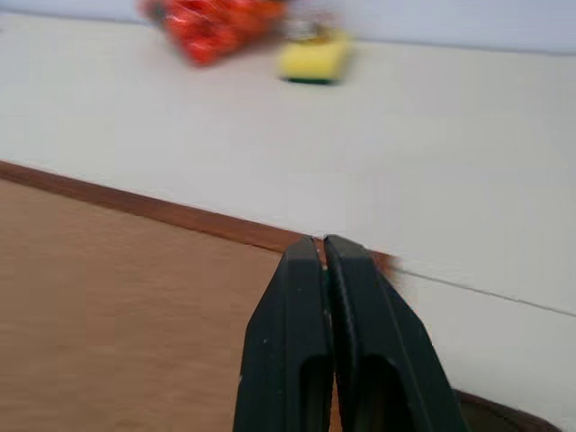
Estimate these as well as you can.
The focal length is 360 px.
Q: In this picture, how far from the camera is the surface at <228, 45>? Round it. Tell me briefly.
A: 0.46m.
Q: Is distance camera to the surface at <274, 238> smaller than 0.5m? Write 1 for yes and 0 for no.
A: 1
Q: Can you see whether the surface at <227, 49> or the surface at <261, 251> is farther from the camera? Tell me briefly.
A: The surface at <227, 49>.
Q: Give the 3D distance separating the surface at <483, 310> and the surface at <191, 28>. Round it. Tell me briefly.
A: About 0.44m apart.
Q: Estimate depth: the surface at <191, 28>. Round it. Tell me briefly.
A: Roughly 0.44m from the viewpoint.
Q: What's the distance from my viewpoint to the surface at <432, 294>? Round it. Tell me briefly.
A: 0.20m from the camera.
Q: Estimate the true distance between the surface at <274, 238> and the surface at <227, 49>. Round it. Tell me briefly.
A: My estimate is 0.34m.
